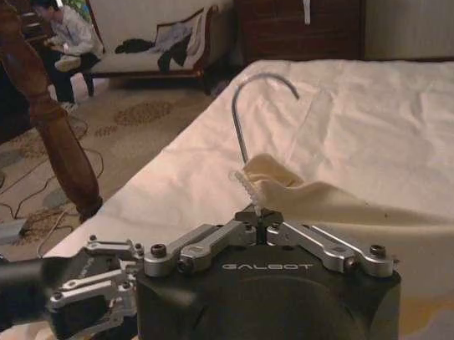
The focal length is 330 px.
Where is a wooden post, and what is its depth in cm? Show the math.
Position in the image: (22, 62)
Edge pixels: (16, 86), (45, 72)
Apparent size = sqrt((45 - 16)^2 + (86 - 72)^2) = 32 px
Real size ≈ 8.0 cm
Depth = focal length * real size / apparent size = 330 * 8.0 / 32 = 82.5 cm
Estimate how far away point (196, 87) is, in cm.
369.1
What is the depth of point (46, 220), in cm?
184.9
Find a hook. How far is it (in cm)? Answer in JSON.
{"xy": [259, 76], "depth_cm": 157.7}
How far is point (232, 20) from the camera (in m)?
3.393
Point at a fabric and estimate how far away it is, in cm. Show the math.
Position in the image: (75, 34)
Edge pixels: (67, 51), (88, 23)
Apparent size = sqrt((88 - 67)^2 + (51 - 23)^2) = 35 px
Real size ≈ 37.6 cm
Depth = focal length * real size / apparent size = 330 * 37.6 / 35 = 354.5 cm
